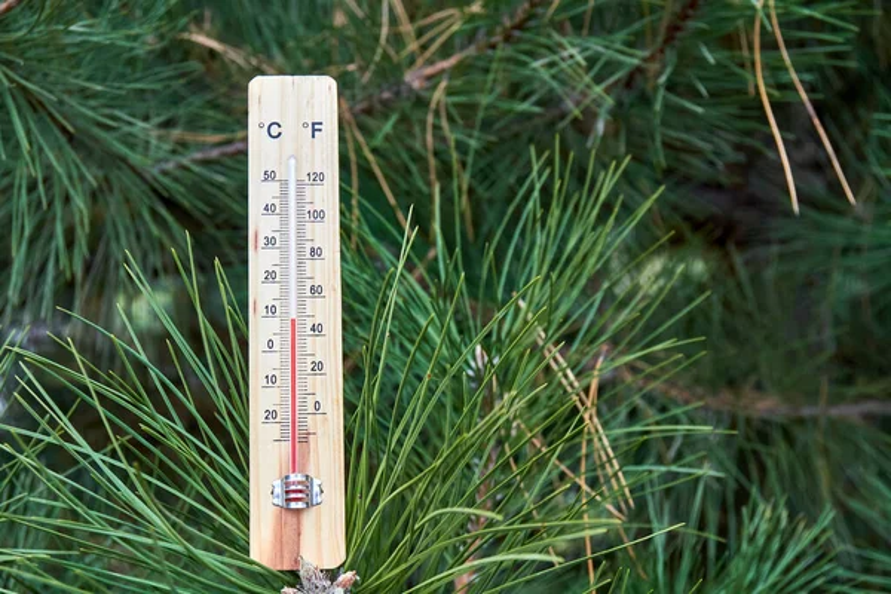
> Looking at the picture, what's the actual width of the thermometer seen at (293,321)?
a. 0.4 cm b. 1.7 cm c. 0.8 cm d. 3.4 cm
d. 3.4 cm
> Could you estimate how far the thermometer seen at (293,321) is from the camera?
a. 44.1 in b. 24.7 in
b. 24.7 in
